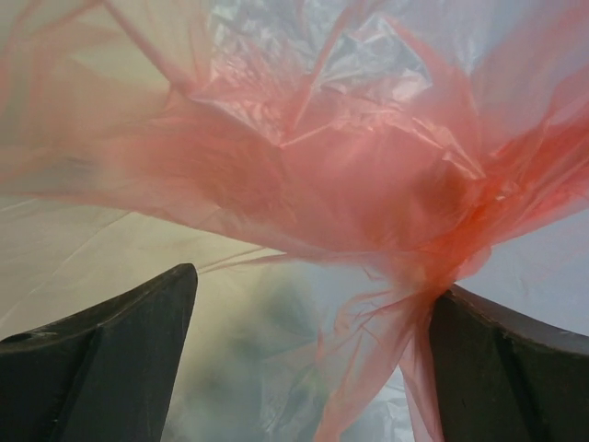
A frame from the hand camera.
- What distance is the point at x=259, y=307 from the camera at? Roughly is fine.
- about 19 cm
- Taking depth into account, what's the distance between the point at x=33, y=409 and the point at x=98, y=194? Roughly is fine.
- about 16 cm
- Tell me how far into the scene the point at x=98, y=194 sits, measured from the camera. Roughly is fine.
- about 19 cm
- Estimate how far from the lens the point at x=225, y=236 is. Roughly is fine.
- about 20 cm
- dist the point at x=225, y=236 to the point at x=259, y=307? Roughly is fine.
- about 4 cm
